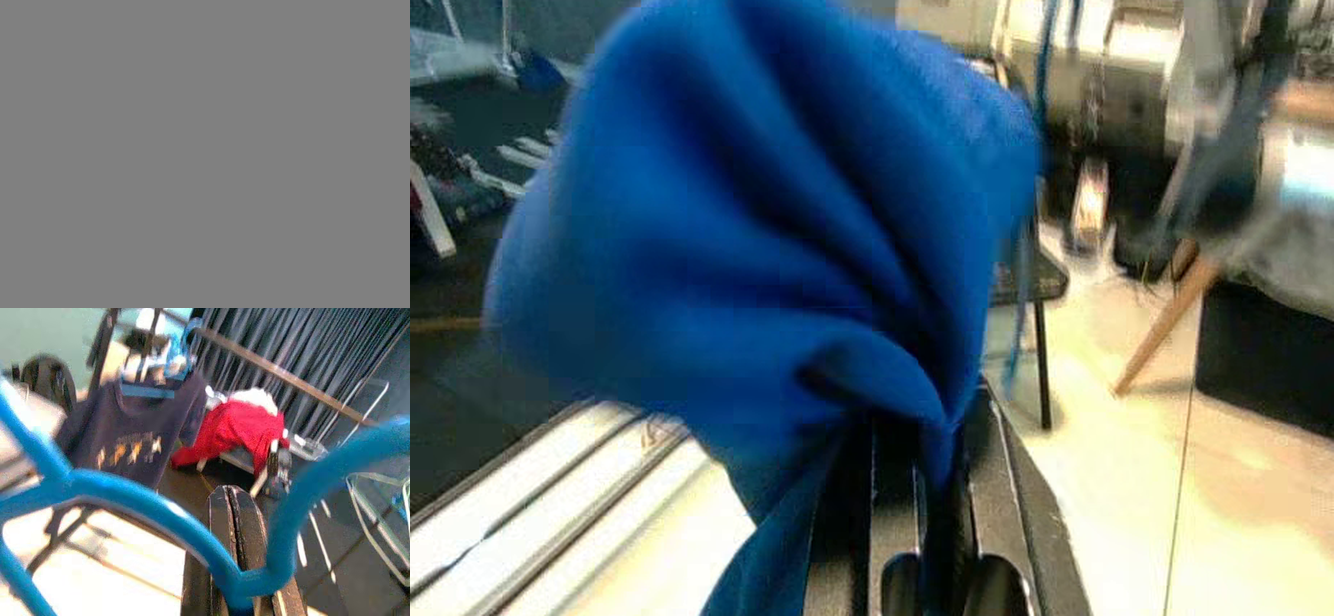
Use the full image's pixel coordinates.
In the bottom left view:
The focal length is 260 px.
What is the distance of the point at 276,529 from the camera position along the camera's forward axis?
0.213 ft

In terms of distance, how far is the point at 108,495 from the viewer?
0.070 meters

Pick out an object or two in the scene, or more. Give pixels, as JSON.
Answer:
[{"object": "blue hanger", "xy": [153, 513]}, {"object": "clothes rail", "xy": [276, 369]}]

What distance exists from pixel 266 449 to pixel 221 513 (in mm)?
1638

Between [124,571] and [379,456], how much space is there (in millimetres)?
1115

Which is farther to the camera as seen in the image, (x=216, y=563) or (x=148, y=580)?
(x=148, y=580)

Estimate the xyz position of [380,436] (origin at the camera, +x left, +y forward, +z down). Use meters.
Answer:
(-0.039, 0.058, -0.005)

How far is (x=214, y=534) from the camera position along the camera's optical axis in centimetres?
7.6

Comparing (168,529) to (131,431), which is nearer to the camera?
(168,529)

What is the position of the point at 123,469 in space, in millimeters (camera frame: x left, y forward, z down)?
(218, 688, 30)

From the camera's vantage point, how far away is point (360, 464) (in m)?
0.058

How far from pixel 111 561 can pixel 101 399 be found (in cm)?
71.8

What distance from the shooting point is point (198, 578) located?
6.7 cm

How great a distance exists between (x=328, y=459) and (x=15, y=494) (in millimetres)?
89

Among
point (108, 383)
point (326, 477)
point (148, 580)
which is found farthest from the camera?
point (148, 580)

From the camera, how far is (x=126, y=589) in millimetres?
966

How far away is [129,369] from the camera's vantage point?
582 millimetres

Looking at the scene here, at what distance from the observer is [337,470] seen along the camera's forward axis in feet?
0.194
